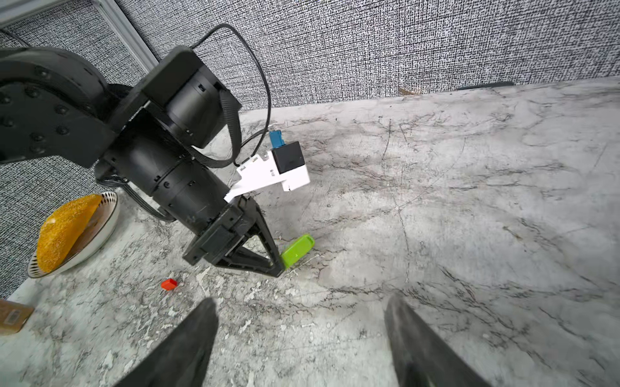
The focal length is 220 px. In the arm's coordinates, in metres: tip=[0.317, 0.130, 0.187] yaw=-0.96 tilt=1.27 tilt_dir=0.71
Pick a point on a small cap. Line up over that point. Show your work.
Small cap: pixel (169, 284)
Where the gripper would land: (361, 373)
Offset right in the picture ≈ -0.283 m
Offset up in the picture ≈ 0.112 m
Picture right, in the arm's axes = (cos(yaw), sin(yaw)) = (cos(-0.96), sin(-0.96)) = (0.574, -0.819)
Picture up, in the arm's axes = (-sin(yaw), cos(yaw)) = (0.819, 0.574)
Move = offset right · picture right + offset up · picture up = -0.283 · (0.574, -0.819) + 0.112 · (0.819, 0.574) = (-0.071, 0.296) m
Target = tip + move = (0.317, 0.130) + (-0.071, 0.296) = (0.246, 0.426) m
Distance to move = √((-0.071)² + 0.296²) = 0.304 m
Lined up already (within 0.02 m)? 0.304 ≥ 0.02, so no
